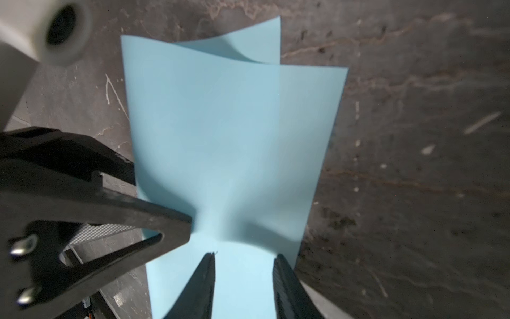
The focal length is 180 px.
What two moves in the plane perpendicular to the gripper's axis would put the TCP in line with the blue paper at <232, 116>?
left 0.4cm, then up 6.5cm
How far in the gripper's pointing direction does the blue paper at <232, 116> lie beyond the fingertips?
2.8cm
